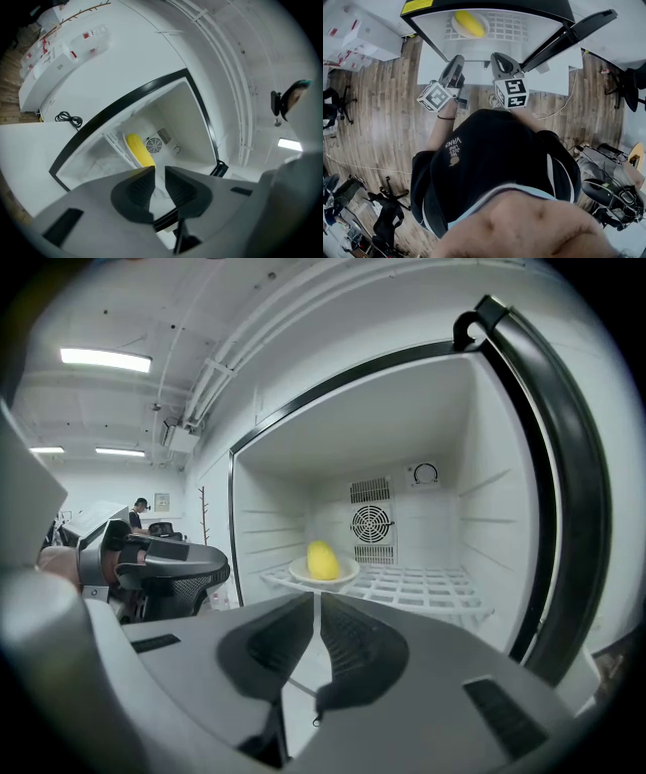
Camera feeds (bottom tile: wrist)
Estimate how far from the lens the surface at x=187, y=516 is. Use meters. 3.252 m
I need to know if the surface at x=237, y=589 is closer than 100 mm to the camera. no
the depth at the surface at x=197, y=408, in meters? 1.607 m
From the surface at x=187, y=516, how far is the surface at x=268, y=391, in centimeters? 367.1 cm
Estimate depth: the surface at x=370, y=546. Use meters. 0.324 m
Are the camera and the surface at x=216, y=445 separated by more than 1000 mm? yes
